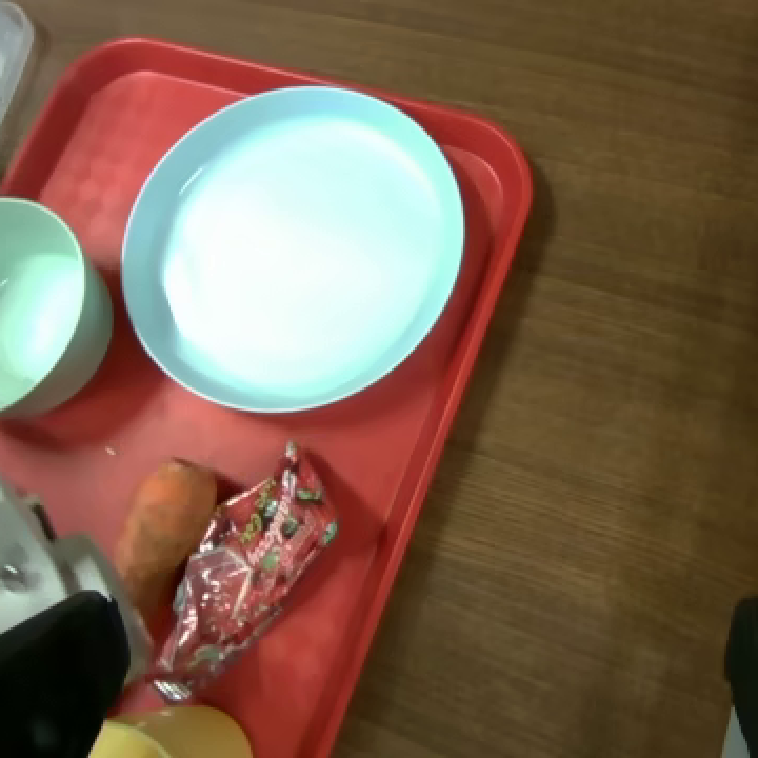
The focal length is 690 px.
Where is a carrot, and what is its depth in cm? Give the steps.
Pixel: (171, 508)
Edges: (127, 519), (191, 551)
Span in pixels = √((191 - 127)² + (551 - 519)²) = 72 px
Physical span ≈ 3.3 cm
Distance from the camera = focal length · physical span / span in pixels = 690 · 3.3 / 72 = 31.6 cm
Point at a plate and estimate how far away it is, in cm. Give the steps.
Pixel: (293, 241)
Edges: (125, 249), (462, 249)
Span in pixels = 462 - 125 = 337 px
Physical span ≈ 18.5 cm
Distance from the camera = focal length · physical span / span in pixels = 690 · 18.5 / 337 = 37.9 cm
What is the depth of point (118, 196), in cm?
40.3
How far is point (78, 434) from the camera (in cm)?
36.8
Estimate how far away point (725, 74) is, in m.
0.375
